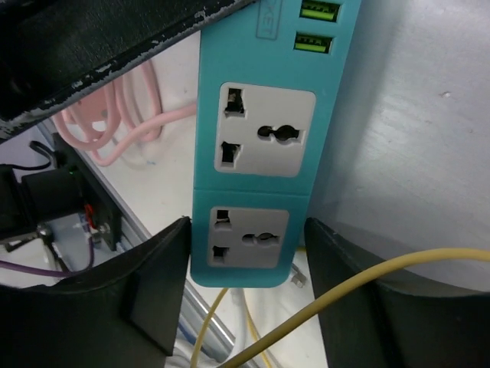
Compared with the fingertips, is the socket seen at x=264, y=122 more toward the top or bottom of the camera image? top
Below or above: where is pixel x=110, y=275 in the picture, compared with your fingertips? below
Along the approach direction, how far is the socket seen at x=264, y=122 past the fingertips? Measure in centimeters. about 0.6 centimeters
